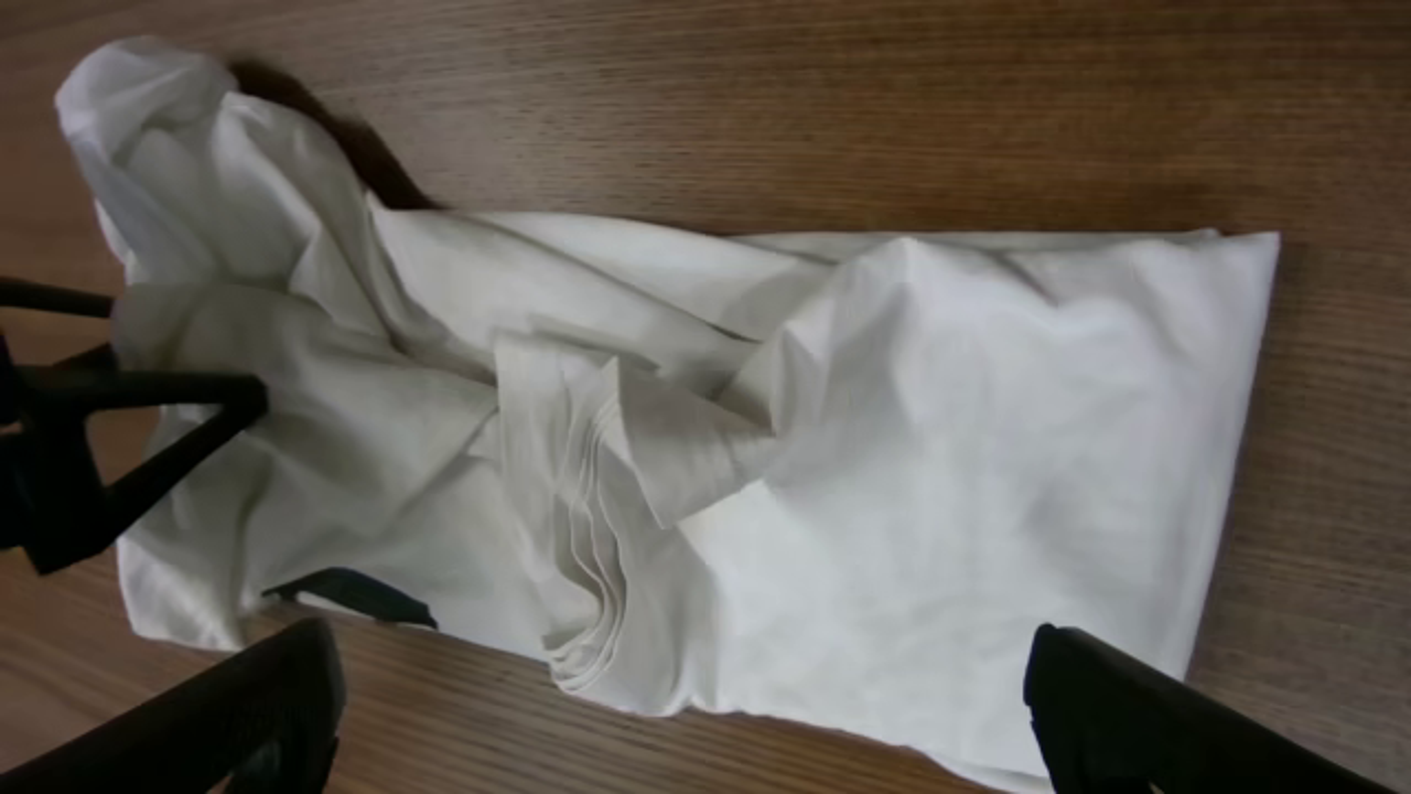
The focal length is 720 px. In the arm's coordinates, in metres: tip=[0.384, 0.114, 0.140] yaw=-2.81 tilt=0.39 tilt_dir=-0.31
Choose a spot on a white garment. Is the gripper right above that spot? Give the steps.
White garment: pixel (741, 470)
Spot straight below the gripper: (834, 431)
Offset right in the picture ≈ -0.023 m
Offset up in the picture ≈ -0.010 m
Picture right, in the arm's axes = (cos(yaw), sin(yaw)) = (cos(-2.81), sin(-2.81)) = (-0.946, -0.326)
Picture up, in the arm's axes = (-sin(yaw), cos(yaw)) = (0.326, -0.946)
Move = offset right × picture right + offset up × picture up = -0.023 × (-0.946, -0.326) + (-0.010) × (0.326, -0.946) = (0.018, 0.017) m
Target = tip + move = (0.384, 0.114) + (0.018, 0.017) = (0.402, 0.131) m
Distance to move = √(0.018² + 0.017²) = 0.025 m
Lined up (within 0.02 m)? 0.025 ≥ 0.02, so no
